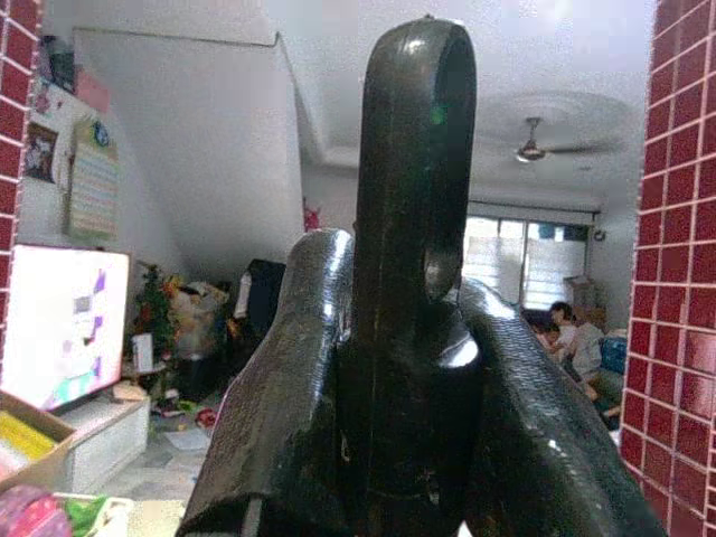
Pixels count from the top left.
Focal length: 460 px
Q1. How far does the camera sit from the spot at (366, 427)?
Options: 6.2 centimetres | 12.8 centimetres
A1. 6.2 centimetres

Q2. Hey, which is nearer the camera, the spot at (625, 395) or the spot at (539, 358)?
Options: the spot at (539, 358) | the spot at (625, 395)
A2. the spot at (539, 358)

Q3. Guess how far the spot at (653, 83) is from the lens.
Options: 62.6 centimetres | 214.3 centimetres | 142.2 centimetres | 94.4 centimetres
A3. 62.6 centimetres

